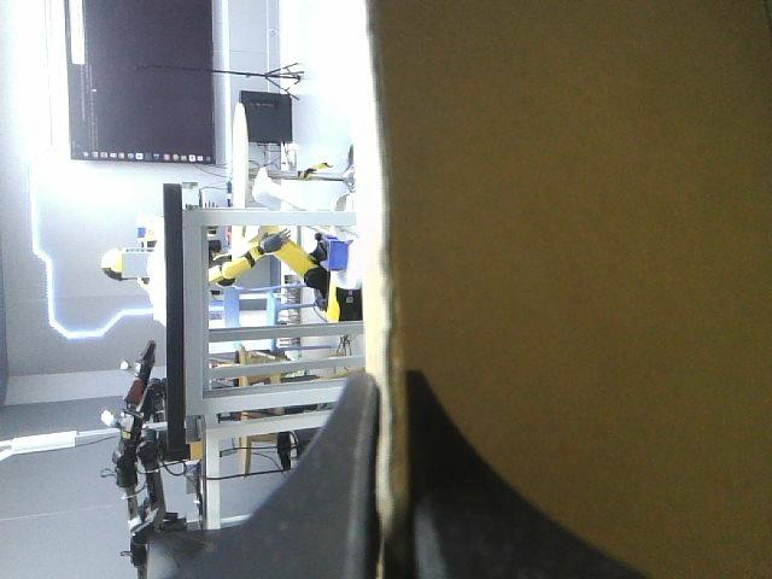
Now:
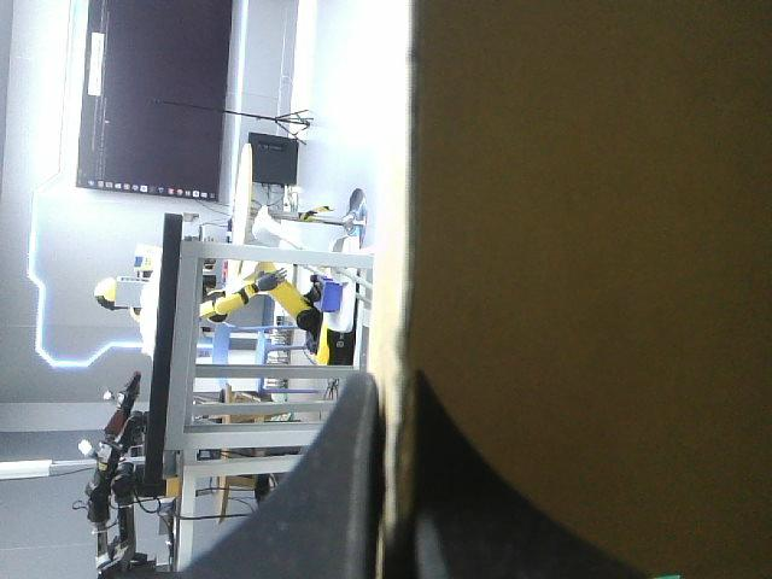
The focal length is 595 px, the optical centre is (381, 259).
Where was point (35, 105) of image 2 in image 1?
[20, 77]
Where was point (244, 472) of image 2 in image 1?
[265, 431]
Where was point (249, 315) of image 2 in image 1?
[256, 275]
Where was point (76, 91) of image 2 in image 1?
[60, 60]
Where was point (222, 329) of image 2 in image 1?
[231, 292]
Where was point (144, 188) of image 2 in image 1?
[139, 156]
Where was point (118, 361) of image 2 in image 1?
[132, 329]
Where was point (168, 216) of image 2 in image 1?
[166, 186]
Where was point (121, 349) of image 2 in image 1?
[133, 317]
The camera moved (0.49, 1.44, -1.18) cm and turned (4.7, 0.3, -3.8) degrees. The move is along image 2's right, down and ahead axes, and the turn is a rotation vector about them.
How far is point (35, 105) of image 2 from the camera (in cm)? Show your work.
Same point in image 1: (20, 77)
Lens distortion: small
With the camera's turn undone = (20, 77) rotated by (-4.7, -0.3, 3.8) degrees = (35, 106)
Disparity in y = 106 - 105 = 1 px, too small to triangulate
Depth ≈ 536.5 cm
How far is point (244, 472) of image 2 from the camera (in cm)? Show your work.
Same point in image 1: (265, 431)
Lens distortion: small
With the camera's turn undone = (265, 431) rotated by (-4.7, -0.3, 3.8) degrees = (245, 477)
Disparity in y = 477 - 472 = 5 px, too small to triangulate
Depth ≈ 200.5 cm
